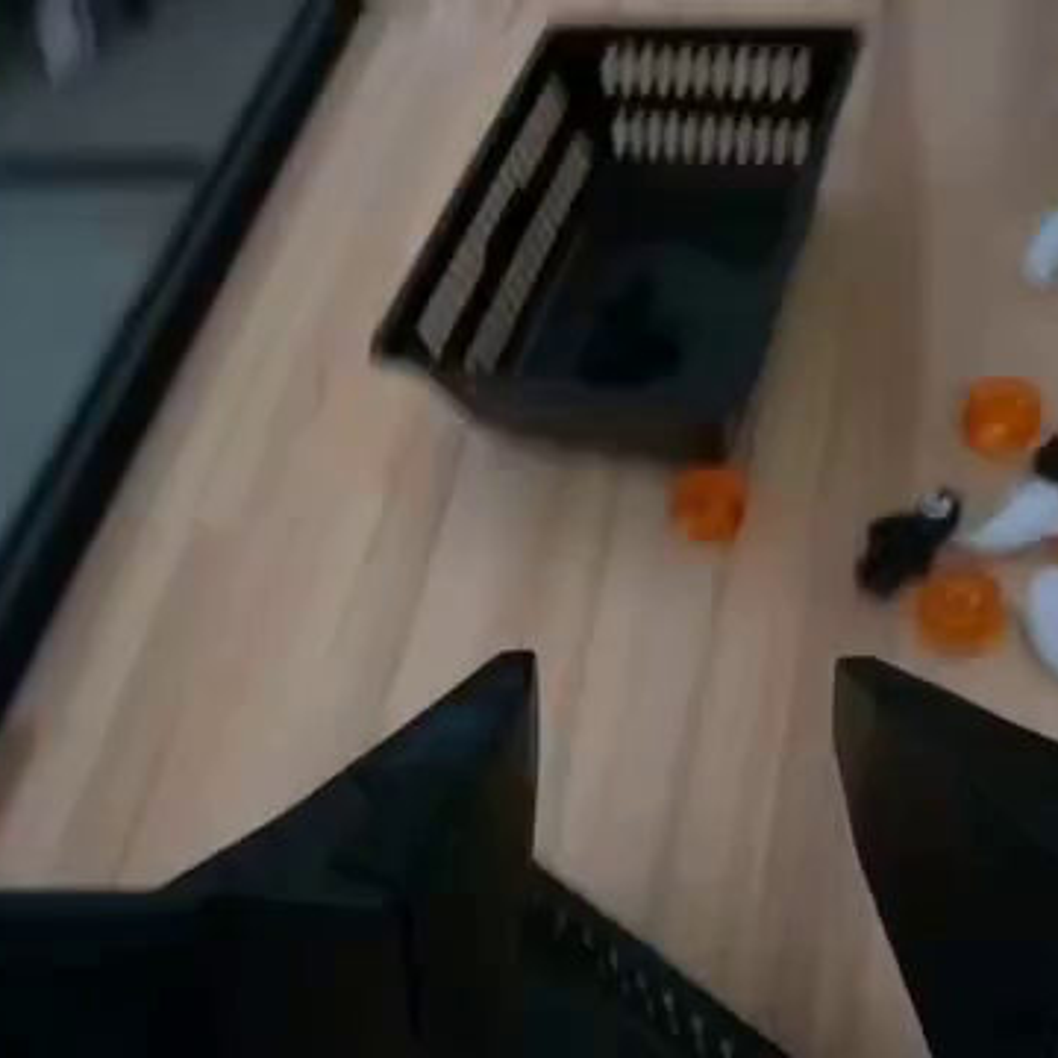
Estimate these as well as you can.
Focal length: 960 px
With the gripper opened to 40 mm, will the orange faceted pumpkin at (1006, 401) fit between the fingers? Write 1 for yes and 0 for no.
1
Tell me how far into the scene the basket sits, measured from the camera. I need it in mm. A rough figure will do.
340 mm
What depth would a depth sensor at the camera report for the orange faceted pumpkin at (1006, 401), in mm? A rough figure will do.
279 mm
